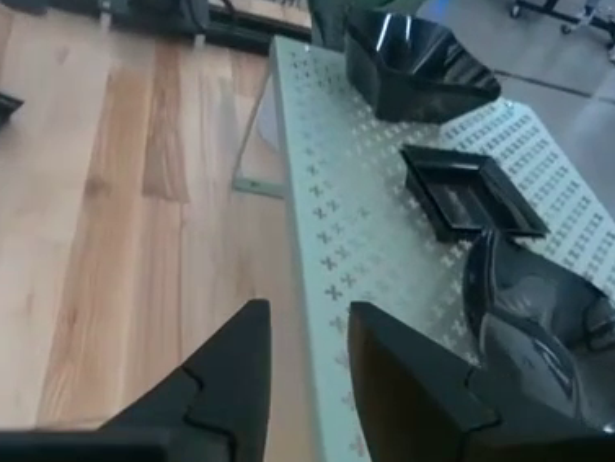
Q1. Estimate how far from the lens the spot at pixel (88, 198) is.
a: 0.231 m
b: 0.136 m
c: 0.392 m
d: 0.666 m
A1. c

Q2. How much distance separates the camera from the spot at pixel (310, 359)?
a: 0.072 m
b: 0.198 m
c: 0.043 m
d: 0.119 m
A2. b

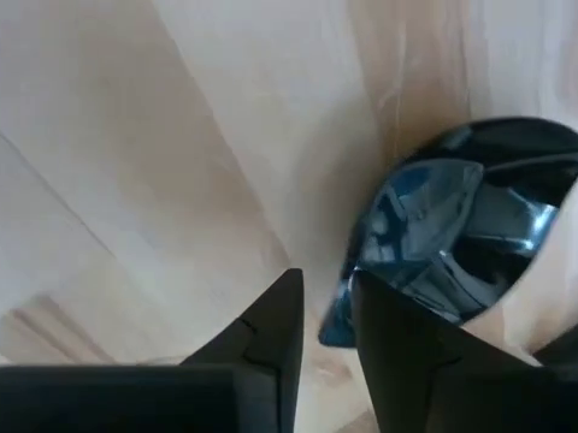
Q3. Estimate how far from the lens the spot at pixel (202, 70) is.
a: 0.157 m
b: 0.254 m
c: 0.098 m
d: 0.409 m
A3. c

Q4. How much distance separates the camera from the spot at pixel (217, 296)?
a: 0.131 m
b: 0.080 m
c: 0.216 m
d: 0.049 m
A4. a

